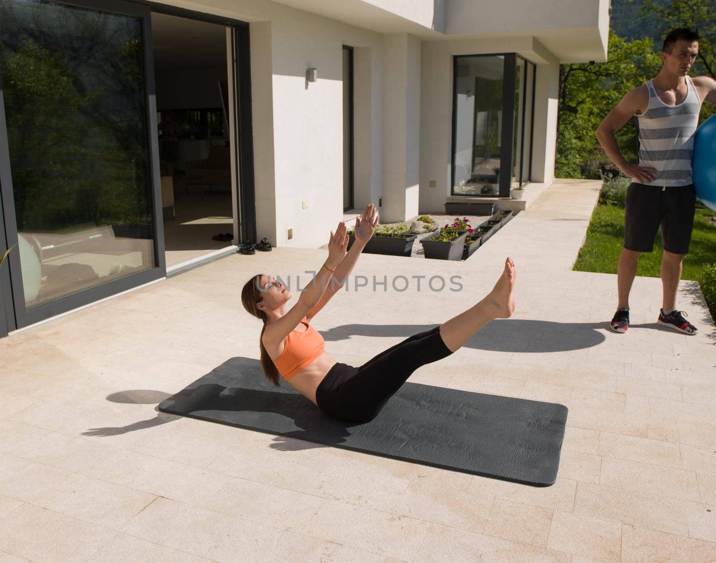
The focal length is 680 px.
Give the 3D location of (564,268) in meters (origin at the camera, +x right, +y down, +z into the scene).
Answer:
(2.15, -0.14, 7.04)

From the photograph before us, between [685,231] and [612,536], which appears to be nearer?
[612,536]

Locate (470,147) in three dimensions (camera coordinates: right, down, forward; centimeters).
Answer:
(198, -237, 1199)

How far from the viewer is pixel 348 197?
1061 centimetres

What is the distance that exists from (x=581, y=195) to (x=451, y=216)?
12.3ft

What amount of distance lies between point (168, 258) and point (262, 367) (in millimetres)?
4003

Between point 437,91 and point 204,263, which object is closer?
point 204,263

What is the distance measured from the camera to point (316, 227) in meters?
8.64

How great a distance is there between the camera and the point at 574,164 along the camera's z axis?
1959 centimetres

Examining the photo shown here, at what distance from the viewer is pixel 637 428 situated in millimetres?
3215

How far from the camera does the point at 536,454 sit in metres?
2.92

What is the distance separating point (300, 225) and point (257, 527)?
6.01 meters

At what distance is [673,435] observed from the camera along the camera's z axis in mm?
3137

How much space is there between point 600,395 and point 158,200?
405cm

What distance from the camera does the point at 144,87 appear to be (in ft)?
18.6

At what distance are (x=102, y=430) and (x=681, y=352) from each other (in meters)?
3.40

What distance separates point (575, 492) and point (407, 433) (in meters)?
0.78

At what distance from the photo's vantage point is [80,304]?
5109 mm

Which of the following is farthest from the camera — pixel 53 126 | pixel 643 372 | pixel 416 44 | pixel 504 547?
pixel 416 44

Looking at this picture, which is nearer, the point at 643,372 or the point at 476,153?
the point at 643,372

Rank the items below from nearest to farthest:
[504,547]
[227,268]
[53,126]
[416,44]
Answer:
[504,547] < [53,126] < [227,268] < [416,44]

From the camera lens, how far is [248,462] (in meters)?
2.89

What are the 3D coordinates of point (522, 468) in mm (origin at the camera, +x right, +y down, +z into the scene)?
(676, 773, 2793)
